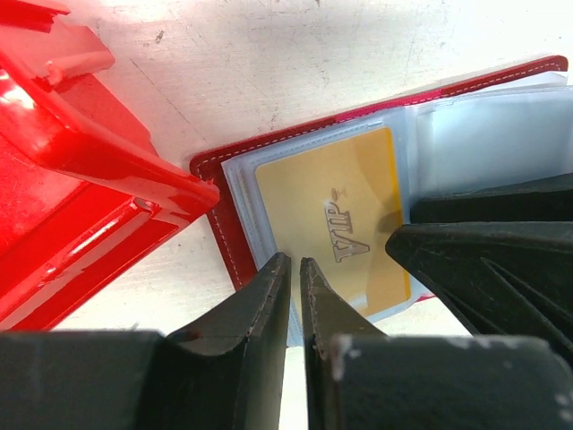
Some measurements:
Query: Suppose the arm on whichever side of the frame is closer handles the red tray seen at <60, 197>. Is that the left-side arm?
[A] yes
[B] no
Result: A
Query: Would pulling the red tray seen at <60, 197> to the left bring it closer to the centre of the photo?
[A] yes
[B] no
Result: B
